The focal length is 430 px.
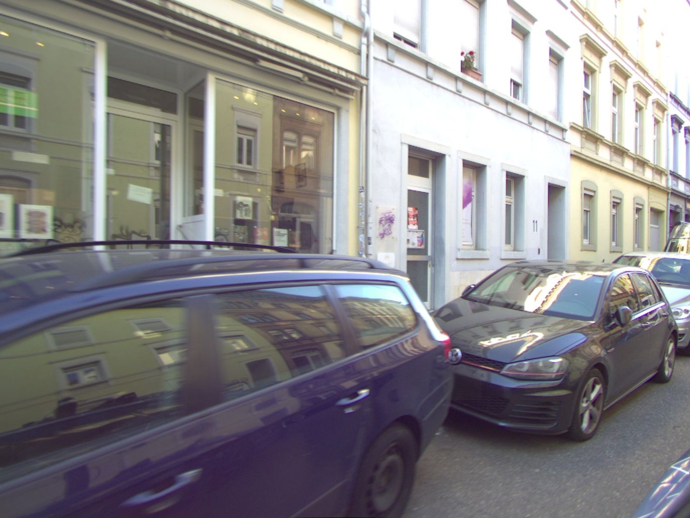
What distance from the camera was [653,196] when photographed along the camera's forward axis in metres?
18.4

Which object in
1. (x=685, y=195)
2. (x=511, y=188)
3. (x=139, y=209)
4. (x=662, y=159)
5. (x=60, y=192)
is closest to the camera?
(x=60, y=192)

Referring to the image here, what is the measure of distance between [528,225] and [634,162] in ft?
30.2

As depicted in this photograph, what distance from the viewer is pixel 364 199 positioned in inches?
288

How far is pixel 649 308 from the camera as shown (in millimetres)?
4737

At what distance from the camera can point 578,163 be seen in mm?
13310

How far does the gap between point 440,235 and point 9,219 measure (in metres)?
7.07

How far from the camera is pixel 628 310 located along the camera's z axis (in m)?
4.08

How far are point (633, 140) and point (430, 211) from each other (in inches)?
502

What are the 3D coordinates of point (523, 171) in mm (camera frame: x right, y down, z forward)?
(4518, -2125, 10853)

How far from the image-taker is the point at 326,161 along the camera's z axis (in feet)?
23.8

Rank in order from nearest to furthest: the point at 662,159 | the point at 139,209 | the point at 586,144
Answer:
the point at 139,209, the point at 586,144, the point at 662,159

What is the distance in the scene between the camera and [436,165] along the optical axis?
892cm

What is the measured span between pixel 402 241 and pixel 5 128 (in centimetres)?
771

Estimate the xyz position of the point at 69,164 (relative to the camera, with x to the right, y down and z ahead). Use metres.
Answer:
(-5.86, -1.94, 9.03)

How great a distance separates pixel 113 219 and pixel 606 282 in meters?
9.65

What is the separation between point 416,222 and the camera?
8592 mm

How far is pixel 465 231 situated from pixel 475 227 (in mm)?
413

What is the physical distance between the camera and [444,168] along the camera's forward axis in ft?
28.8

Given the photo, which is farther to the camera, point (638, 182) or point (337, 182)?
point (638, 182)

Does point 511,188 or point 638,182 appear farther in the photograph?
point 638,182

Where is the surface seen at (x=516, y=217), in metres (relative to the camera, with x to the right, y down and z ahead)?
(4.46, -1.03, 11.15)

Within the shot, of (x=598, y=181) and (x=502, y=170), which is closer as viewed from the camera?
(x=502, y=170)
